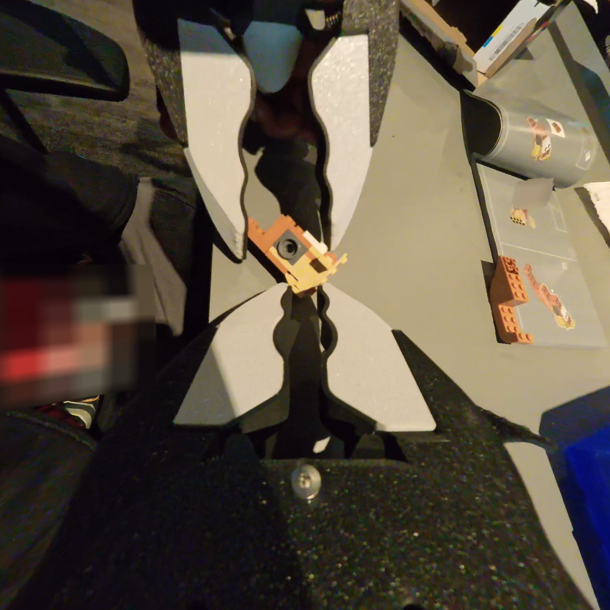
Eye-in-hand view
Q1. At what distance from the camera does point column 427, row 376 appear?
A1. ~7.7 cm.

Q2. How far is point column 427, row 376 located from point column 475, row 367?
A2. ~14.9 cm.

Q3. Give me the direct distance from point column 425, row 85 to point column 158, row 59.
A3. ~30.0 cm.

